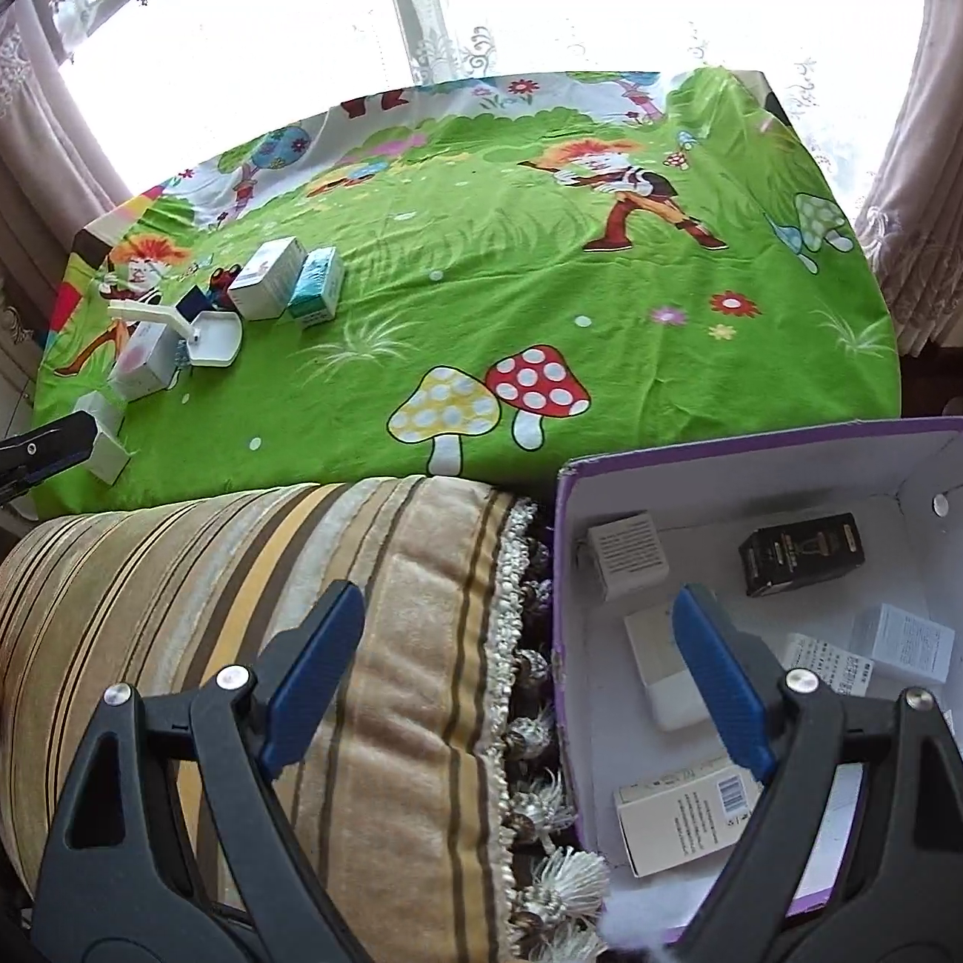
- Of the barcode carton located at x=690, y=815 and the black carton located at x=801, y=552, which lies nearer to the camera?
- the barcode carton
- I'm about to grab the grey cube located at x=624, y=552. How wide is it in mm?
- 43 mm
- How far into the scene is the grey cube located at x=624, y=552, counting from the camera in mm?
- 265 mm
